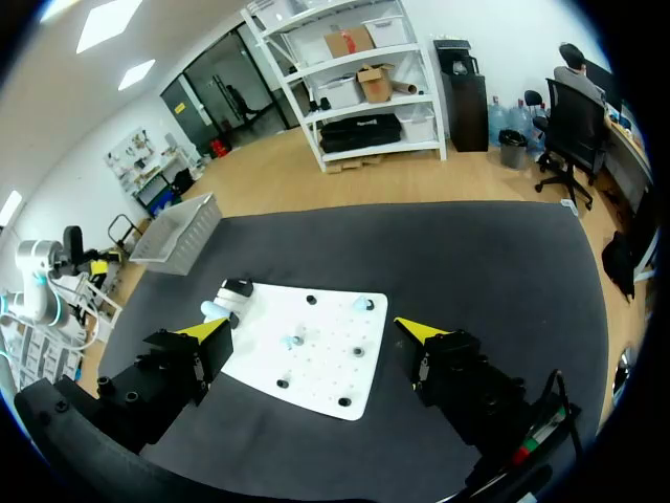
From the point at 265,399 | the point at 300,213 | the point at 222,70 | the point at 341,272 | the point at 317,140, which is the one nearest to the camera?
the point at 265,399

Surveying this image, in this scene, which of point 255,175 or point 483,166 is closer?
point 483,166

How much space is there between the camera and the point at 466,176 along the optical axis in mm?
1349

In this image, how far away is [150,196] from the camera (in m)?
2.839

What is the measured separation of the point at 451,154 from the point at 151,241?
2.129 m

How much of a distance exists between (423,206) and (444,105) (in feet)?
6.461

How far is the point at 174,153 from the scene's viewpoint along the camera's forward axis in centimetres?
345.0

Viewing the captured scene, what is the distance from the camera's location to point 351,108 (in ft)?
4.864

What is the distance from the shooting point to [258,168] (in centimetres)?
280.3

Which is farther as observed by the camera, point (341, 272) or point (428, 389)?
point (341, 272)

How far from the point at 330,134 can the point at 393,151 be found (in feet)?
1.937

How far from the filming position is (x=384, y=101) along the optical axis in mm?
1331

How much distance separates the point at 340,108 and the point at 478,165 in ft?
3.978

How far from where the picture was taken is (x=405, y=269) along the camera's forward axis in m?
0.286

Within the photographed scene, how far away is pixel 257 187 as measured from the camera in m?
2.400

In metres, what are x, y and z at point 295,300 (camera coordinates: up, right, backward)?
(-0.080, -0.036, -0.314)

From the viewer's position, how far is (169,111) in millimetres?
3175

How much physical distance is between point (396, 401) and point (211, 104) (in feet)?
15.051

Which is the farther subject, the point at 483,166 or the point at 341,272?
the point at 483,166

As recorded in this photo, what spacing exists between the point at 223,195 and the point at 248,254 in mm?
2570

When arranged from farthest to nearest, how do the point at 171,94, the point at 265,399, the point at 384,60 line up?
1. the point at 171,94
2. the point at 384,60
3. the point at 265,399

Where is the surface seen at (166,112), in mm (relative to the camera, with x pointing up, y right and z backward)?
(2720, -3157, -3129)

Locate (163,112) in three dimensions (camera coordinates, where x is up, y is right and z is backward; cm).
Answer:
(269.8, -319.6, -306.6)
